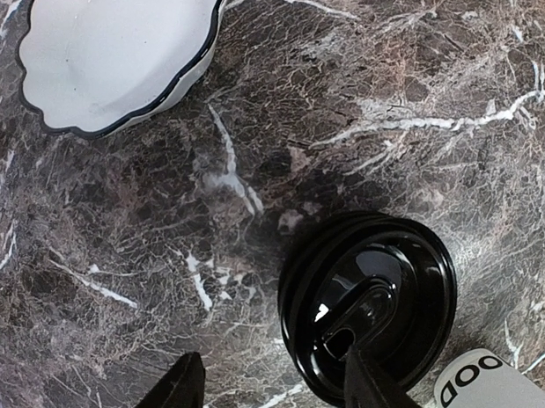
<question>Less than 2.6 inches between the lens and the surface at (x=373, y=117)?</question>
<answer>No</answer>
<question>What's the z-distance of the surface at (x=440, y=46) from the camera in inches?</question>
<answer>6.1 inches</answer>
<question>What's the distance to the surface at (x=445, y=134) from the camera position in inches?</question>
<answer>6.5 inches</answer>
<question>Kindly provide the distance between the surface at (x=181, y=148) and the surface at (x=191, y=247). Answer in inches.</question>
<answer>2.4 inches</answer>
<question>Depth reading at the surface at (x=181, y=148) in inches?</question>
<answer>6.9 inches</answer>
<question>Depth reading at the surface at (x=191, y=247) in inches?</question>
<answer>7.2 inches</answer>
